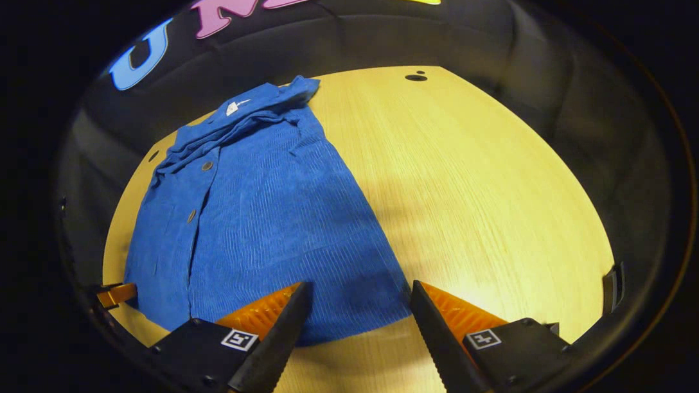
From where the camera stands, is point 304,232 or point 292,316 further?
point 304,232

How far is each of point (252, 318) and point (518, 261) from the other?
21.5 centimetres

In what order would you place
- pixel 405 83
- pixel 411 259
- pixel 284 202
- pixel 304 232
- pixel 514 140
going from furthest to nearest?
1. pixel 405 83
2. pixel 514 140
3. pixel 284 202
4. pixel 304 232
5. pixel 411 259

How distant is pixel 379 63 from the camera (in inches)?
18.89

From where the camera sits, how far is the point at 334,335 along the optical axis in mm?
120

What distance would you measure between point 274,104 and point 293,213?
0.225 meters

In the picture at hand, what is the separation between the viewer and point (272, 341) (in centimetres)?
6.7

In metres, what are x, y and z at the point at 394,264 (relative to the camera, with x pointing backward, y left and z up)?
(-0.151, -0.036, -0.061)

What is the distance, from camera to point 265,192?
8.59 inches

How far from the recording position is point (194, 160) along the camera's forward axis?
31.0 centimetres

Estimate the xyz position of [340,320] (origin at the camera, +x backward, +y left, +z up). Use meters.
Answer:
(-0.127, 0.008, -0.104)

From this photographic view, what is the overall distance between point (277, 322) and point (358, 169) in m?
0.186

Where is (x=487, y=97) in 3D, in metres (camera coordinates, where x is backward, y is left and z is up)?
(-0.328, -0.301, 0.258)

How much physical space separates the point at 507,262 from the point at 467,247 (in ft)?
0.146

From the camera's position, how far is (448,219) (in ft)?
0.563

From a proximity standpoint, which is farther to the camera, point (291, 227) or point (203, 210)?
point (203, 210)

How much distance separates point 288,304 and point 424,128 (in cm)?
28.5

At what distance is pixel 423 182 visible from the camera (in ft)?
0.667

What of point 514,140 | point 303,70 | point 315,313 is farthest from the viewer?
point 303,70

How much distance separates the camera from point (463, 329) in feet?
0.227

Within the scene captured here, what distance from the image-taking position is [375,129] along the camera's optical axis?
0.907 ft

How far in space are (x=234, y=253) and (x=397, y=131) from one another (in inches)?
10.29

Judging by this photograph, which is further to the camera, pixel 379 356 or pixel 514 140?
pixel 514 140
